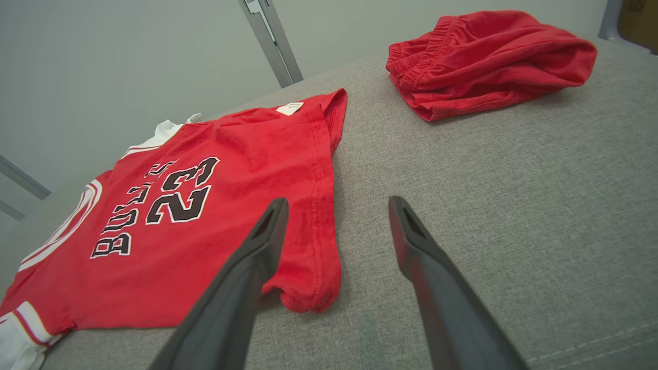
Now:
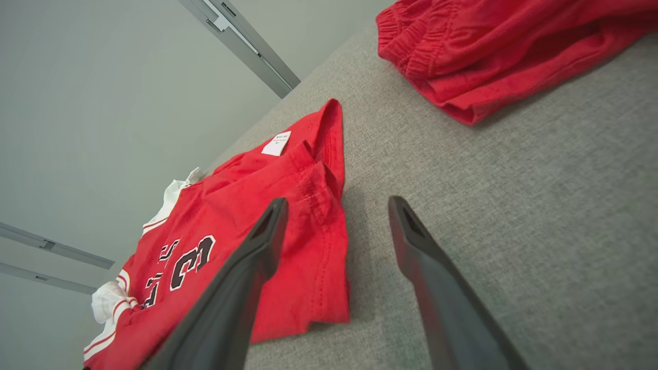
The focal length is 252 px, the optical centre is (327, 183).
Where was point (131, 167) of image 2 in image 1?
[115, 100]
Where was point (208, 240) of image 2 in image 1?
[212, 160]
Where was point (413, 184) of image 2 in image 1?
[386, 146]
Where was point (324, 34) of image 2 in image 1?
[336, 49]
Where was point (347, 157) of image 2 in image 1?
[345, 126]
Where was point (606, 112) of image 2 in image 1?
[498, 129]
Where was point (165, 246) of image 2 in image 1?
[157, 165]
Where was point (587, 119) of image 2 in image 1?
[488, 131]
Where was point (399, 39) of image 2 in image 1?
[401, 61]
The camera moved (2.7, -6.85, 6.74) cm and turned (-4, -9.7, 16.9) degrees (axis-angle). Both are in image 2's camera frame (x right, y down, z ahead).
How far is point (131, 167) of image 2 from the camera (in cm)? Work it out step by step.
Same point in image 1: (115, 100)
Lens distortion: too large to triangulate
Estimated depth ≈ 65.4 cm
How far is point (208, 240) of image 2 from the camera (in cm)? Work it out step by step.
Same point in image 1: (212, 160)
Lens distortion: small
Corrected for the turn = (212, 160) rotated by (4, 9.7, -16.9) degrees = (255, 171)
Disparity in y = 171 − 240 = -69 px
Pixels from centre = 171 − 183 = -12 px
Depth = (focal length × move down − pixels from centre × move ahead) ÷ disparity = (252 × (-6.85) − (-12) × 6.74) ÷ (-69) = (-1726.2 − (-80.88)) ÷ (-69) = -1645.32 ÷ (-69) = 23.8 cm
